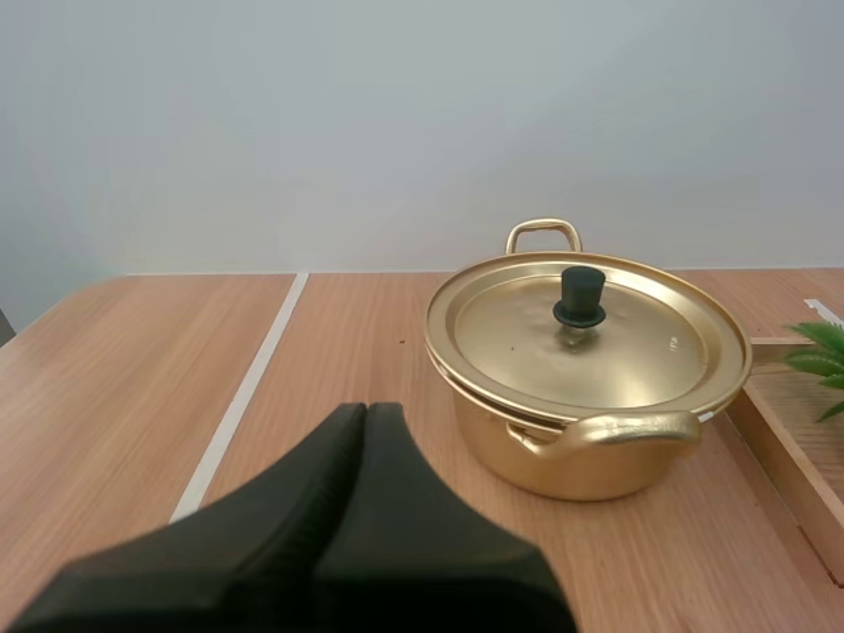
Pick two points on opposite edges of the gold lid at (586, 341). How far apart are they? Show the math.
Physical size ≈ 16.9 cm
Edges: (453, 276), (721, 408)
Apparent size = √((721 − 453)² + (408 − 276)²) = 299 px
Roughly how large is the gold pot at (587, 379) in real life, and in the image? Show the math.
Physical size ≈ 16.7 cm
Edges: (459, 273), (689, 452)
Apparent size = √((689 − 459)² + (452 − 273)²) = 291 px
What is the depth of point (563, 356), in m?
0.257
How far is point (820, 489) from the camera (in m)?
0.243
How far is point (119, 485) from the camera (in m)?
0.287
